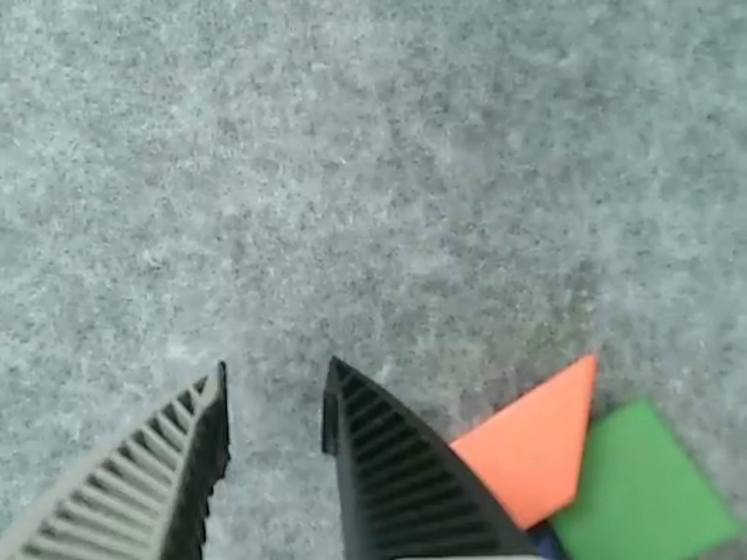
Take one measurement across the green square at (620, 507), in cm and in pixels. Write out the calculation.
Actual size ≈ 3.5 cm
Endpoints: (562, 545), (691, 462)
Apparent size = √((691 - 562)² + (545 - 462)²) = 153 px
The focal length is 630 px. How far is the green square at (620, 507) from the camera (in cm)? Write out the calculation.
Distance = focal length · actual size / apparent size = 630 · 3.5 / 153 = 14.4 cm
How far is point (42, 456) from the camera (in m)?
0.16
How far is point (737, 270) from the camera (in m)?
0.17
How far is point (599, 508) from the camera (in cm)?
14.8
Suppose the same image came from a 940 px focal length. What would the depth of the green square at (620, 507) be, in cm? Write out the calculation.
Distance = focal length · actual size / apparent size = 940 · 3.5 / 153 = 21.5 cm
